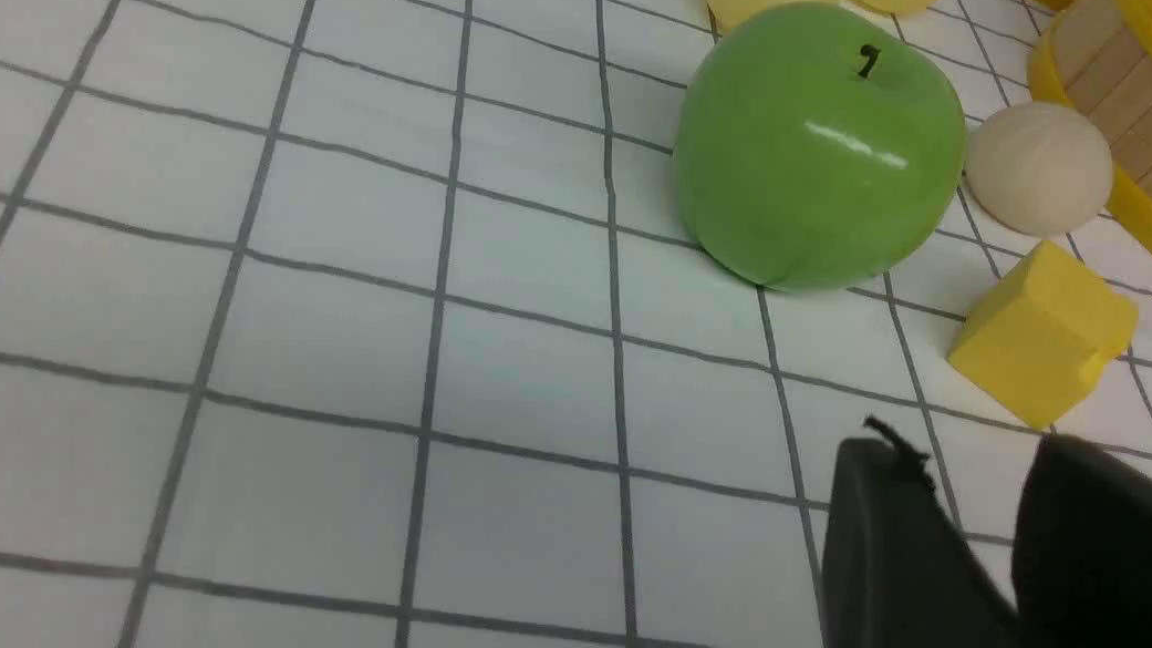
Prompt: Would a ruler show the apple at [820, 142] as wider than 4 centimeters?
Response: yes

